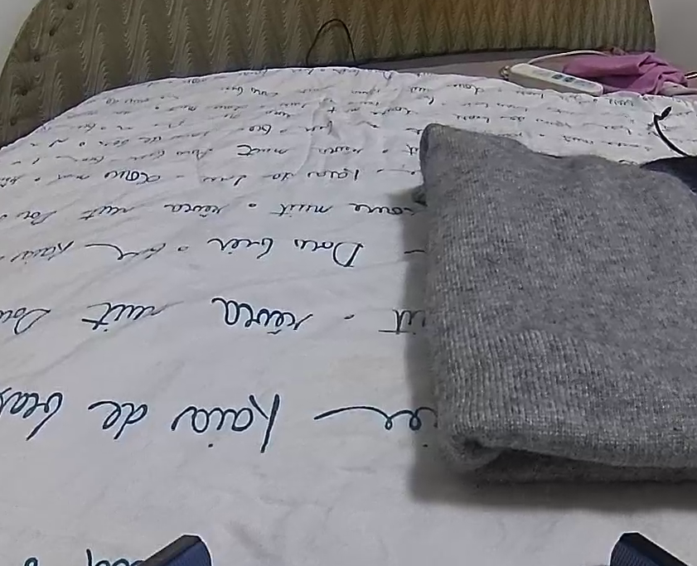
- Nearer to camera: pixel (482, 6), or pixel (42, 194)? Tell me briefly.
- Pixel (42, 194), by the look of it.
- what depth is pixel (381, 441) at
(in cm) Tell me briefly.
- It's 19.0 centimetres away.
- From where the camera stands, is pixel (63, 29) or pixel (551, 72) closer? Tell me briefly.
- The nearer one is pixel (63, 29).
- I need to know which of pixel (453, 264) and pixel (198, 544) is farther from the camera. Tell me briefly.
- Pixel (453, 264) is the farther one.
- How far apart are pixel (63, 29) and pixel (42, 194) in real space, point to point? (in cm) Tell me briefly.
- It comes to 61.9 centimetres.
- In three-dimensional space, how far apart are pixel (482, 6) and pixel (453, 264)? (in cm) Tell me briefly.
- Just about 143.2 centimetres.
